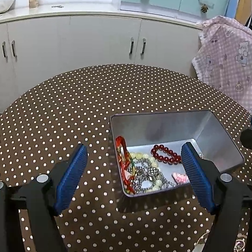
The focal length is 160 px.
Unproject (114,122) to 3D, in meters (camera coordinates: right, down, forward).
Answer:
(-0.013, -0.004, 0.183)

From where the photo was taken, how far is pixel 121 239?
0.480 ft

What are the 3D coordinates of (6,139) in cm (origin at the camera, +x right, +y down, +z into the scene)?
(-18.4, 2.8, 20.4)

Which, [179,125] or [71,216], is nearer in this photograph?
[71,216]

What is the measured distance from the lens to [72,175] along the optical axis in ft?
0.30

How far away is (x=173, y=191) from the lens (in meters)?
0.13

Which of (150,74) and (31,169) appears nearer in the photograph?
(31,169)

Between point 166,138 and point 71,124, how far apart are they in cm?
14.4

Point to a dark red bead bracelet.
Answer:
(165,153)

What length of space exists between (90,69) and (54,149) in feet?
0.74

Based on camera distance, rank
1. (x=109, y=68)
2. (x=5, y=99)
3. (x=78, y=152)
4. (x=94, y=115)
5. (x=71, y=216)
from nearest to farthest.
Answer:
(x=78, y=152)
(x=71, y=216)
(x=94, y=115)
(x=109, y=68)
(x=5, y=99)

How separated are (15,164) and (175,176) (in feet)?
0.70

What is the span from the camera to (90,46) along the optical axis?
794 mm

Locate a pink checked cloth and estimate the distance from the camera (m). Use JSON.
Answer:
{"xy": [248, 72], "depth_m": 0.618}

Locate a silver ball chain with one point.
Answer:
(146,176)

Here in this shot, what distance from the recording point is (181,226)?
160mm

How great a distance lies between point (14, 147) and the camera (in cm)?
20.1

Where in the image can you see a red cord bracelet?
(123,152)

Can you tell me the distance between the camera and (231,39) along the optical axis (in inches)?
26.68

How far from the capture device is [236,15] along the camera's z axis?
731 millimetres

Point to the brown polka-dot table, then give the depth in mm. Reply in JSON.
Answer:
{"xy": [69, 104], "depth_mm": 278}

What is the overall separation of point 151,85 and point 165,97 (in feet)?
0.14

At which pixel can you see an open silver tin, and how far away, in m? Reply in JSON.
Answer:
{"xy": [160, 116], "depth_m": 0.194}
